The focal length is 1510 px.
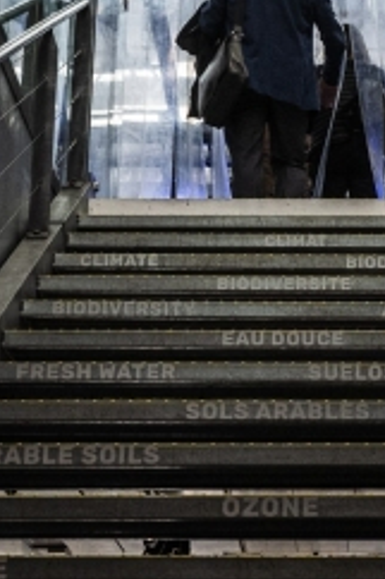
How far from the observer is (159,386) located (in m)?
4.08

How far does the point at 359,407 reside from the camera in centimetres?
378

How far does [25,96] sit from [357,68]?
342 cm

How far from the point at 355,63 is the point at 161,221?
297 centimetres

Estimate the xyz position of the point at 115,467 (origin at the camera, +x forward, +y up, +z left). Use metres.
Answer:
(3.52, -0.41, 0.18)

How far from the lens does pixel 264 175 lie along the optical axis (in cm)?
649

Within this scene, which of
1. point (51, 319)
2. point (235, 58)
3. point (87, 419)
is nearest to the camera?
point (87, 419)

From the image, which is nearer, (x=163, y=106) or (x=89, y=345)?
(x=89, y=345)

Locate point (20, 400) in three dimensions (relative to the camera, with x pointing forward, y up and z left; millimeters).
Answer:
(3948, -287, 445)

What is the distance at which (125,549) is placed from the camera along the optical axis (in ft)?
21.6

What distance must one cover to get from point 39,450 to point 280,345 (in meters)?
0.95

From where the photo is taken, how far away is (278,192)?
6483mm

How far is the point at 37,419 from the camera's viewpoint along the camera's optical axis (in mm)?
3843

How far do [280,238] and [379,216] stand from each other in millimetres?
683

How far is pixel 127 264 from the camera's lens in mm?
5229

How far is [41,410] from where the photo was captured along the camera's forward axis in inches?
151

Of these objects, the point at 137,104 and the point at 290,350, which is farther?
the point at 137,104

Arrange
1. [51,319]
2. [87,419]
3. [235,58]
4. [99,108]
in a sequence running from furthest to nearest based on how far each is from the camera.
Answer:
[99,108]
[235,58]
[51,319]
[87,419]

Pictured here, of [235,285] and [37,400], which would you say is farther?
[235,285]

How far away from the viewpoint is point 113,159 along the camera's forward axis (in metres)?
8.59

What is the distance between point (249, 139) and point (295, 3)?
2.24ft

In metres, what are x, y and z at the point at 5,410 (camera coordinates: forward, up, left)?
(3.86, -0.30, 0.47)

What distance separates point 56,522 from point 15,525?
0.09 metres
